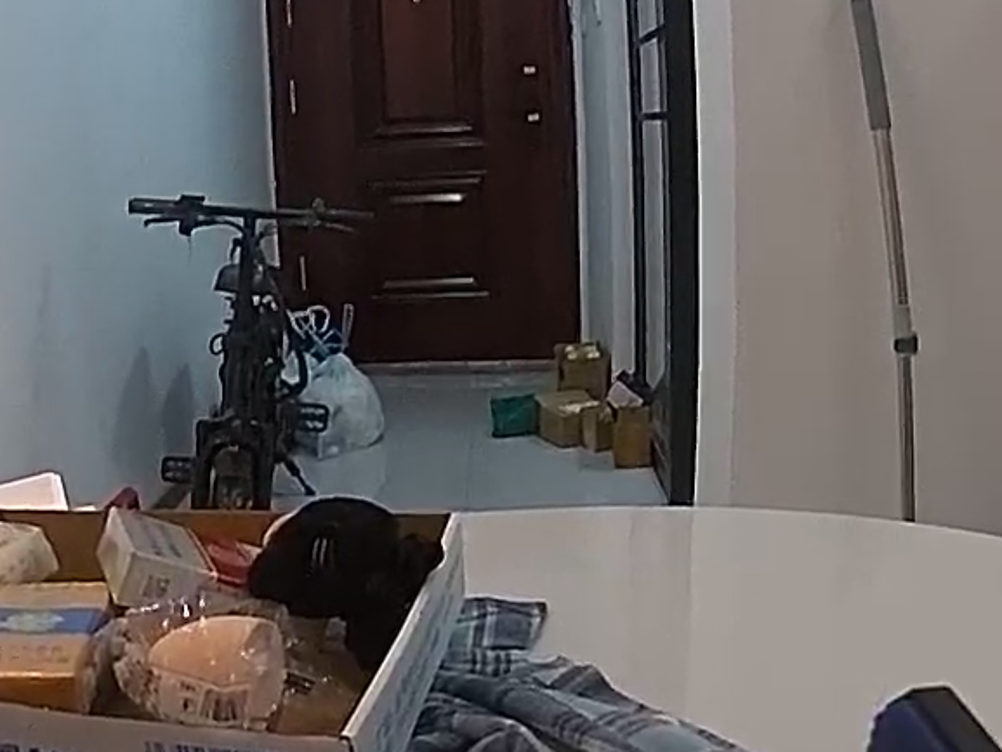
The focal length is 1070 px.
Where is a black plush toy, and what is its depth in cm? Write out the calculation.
Position in the image: (342, 558)
Edges: (278, 525), (409, 610)
Span in pixels = sqrt((409 - 278)**2 + (610 - 525)**2) = 156 px
True span ~ 6.0 cm
Depth = focal length * true span / span in pixels = 1070 * 6.0 / 156 = 41.2 cm
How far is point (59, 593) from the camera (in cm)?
40.0
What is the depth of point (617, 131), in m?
3.437
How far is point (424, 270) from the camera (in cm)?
432.2
